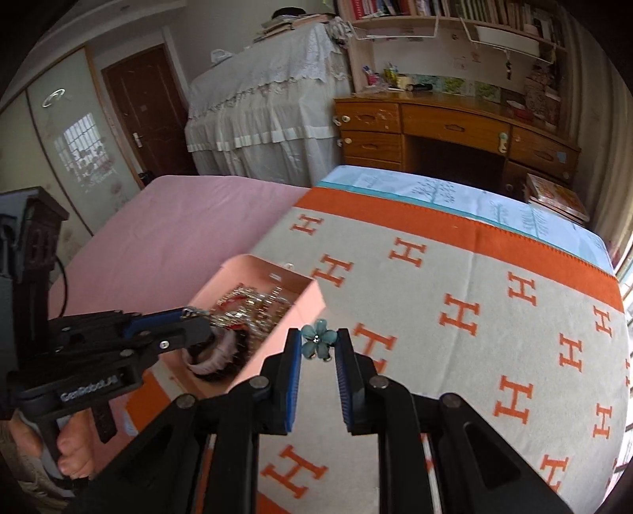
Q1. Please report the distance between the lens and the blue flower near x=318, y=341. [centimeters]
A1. 13

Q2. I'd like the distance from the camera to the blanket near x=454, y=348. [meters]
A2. 0.22

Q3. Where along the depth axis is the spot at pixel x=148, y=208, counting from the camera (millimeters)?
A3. 1075

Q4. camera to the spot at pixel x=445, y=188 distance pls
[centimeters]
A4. 41

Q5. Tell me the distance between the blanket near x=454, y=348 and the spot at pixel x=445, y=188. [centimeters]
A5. 33

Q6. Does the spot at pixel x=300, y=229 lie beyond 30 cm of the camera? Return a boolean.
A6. True

